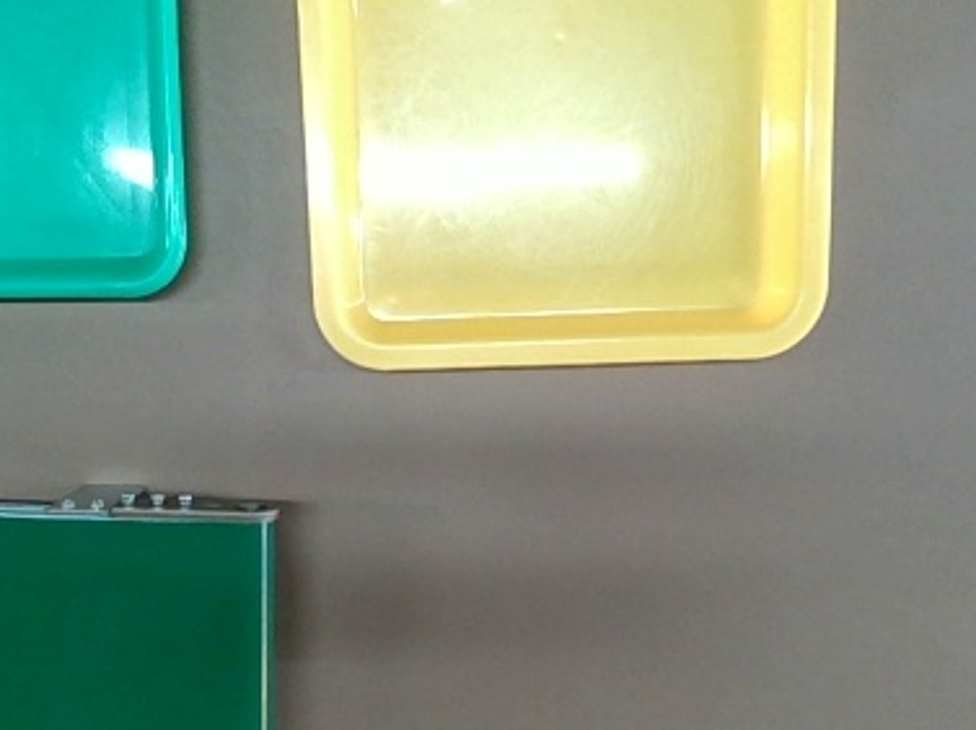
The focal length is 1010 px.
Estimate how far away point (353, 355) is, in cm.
52.4
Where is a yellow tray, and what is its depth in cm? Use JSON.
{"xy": [570, 16], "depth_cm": 51.7}
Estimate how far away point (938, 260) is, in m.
0.53
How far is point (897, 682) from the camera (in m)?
0.57
